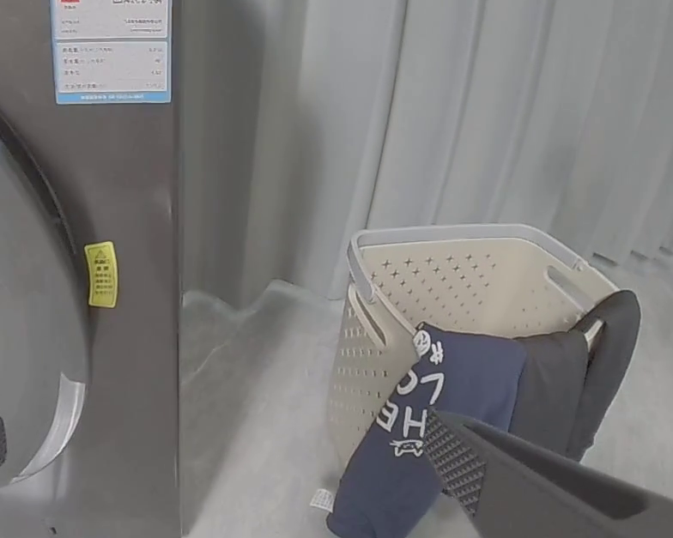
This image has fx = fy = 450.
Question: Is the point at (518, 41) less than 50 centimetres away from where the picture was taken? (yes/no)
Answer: no

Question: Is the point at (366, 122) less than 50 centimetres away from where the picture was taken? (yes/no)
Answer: no

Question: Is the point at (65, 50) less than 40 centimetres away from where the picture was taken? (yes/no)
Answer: yes

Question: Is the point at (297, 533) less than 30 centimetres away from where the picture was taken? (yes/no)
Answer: no

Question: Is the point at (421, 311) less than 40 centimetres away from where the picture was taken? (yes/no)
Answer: no

